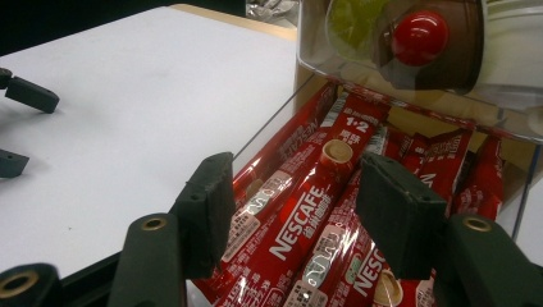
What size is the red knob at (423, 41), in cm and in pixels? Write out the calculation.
Actual size: about 1.7 cm
Edges: (402, 20), (437, 55)
Apparent size = sqrt((437 - 402)^2 + (55 - 20)^2) = 49 px
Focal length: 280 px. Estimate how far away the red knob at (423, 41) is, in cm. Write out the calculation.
Depth = focal length * actual size / apparent size = 280 * 1.7 / 49 = 9.7 cm
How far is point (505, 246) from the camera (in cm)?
5.7
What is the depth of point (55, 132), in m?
0.270
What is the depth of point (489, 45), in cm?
10.0
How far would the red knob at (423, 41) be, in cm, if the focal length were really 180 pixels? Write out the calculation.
Depth = focal length * actual size / apparent size = 180 * 1.7 / 49 = 6.2 cm
